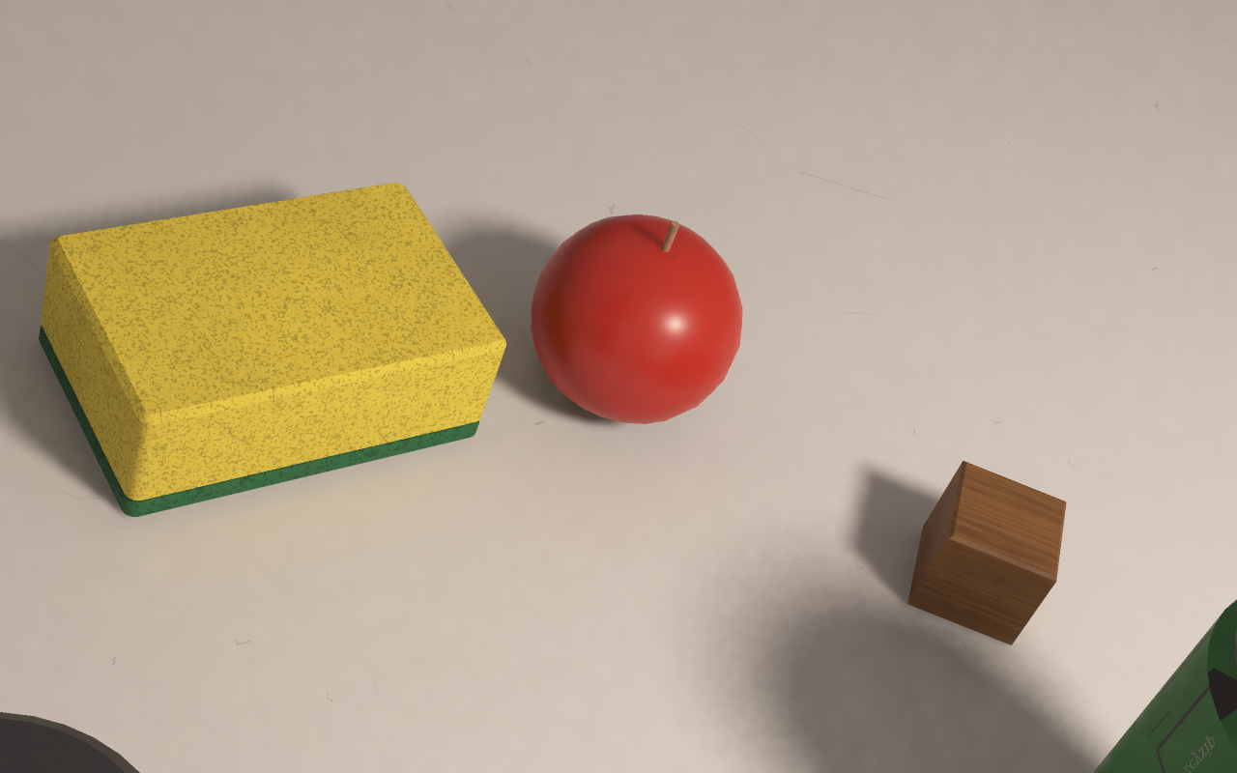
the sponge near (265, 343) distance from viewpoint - 554 millimeters
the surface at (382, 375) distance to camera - 560 millimeters
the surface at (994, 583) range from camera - 595 millimeters
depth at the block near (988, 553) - 589 millimeters
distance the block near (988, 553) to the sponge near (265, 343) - 215 millimeters
